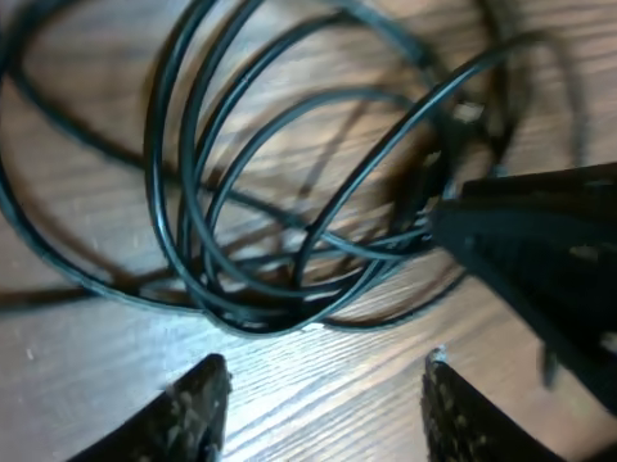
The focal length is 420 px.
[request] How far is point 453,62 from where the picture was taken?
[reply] 0.166m
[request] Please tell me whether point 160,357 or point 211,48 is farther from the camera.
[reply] Point 160,357
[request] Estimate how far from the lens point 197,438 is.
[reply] 0.073m
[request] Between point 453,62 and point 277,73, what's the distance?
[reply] 0.074m
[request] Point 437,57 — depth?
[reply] 0.163m
